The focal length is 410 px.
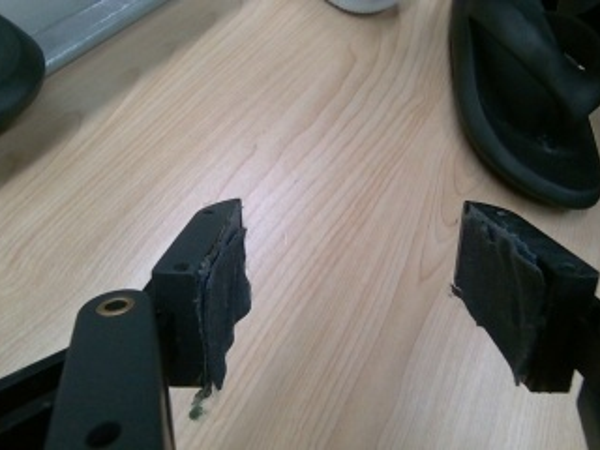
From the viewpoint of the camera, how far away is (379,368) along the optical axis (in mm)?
206

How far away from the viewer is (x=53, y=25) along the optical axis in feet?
0.852

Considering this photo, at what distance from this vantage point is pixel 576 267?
7.1 cm

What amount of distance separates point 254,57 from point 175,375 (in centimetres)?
26.4

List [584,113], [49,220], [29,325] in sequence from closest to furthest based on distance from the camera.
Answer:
[29,325], [49,220], [584,113]

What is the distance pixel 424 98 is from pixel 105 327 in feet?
0.998

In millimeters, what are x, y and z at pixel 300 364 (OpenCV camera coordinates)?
(1, 68, 199)

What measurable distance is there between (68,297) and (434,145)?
0.809 ft

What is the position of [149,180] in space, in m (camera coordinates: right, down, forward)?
(-0.084, -0.025, 0.228)

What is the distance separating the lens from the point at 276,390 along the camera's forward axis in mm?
191

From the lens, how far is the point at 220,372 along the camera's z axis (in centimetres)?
8.5

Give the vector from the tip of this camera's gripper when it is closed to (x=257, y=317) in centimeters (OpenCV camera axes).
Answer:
(-3.4, 4.5, 9.4)

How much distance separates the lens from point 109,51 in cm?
26.7

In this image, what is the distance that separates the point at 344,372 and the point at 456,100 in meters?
0.236

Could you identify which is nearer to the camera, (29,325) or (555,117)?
(29,325)

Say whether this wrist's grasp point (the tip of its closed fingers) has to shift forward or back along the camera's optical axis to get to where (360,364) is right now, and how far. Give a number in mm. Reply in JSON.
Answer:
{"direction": "forward", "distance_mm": 94}

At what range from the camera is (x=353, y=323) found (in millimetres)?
215

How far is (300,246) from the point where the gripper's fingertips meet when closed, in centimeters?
12.0

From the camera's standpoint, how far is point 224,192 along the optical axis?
236mm

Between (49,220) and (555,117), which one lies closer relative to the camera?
(49,220)

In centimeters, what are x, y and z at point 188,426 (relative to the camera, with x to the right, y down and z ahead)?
(-4.8, 8.7, 17.6)

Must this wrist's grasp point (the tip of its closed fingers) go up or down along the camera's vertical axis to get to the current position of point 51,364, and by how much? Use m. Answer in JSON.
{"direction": "down", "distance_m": 0.021}

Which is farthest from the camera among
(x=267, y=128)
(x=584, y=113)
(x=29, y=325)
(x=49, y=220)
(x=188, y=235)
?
(x=584, y=113)

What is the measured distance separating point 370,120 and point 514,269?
22.5 centimetres

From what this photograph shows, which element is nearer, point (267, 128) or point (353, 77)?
point (267, 128)

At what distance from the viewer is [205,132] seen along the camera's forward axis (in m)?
0.253

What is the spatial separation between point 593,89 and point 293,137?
0.721ft
